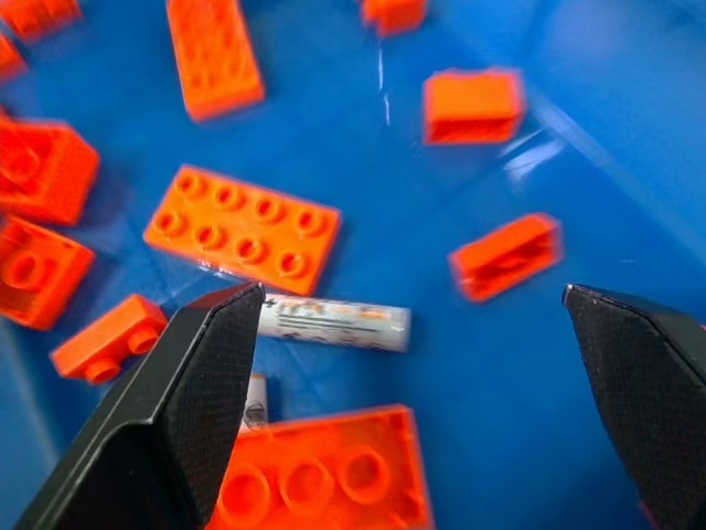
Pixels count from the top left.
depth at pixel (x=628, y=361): 78 millimeters
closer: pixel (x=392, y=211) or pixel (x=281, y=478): Pixel (x=281, y=478)
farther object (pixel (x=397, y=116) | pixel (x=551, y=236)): Pixel (x=397, y=116)
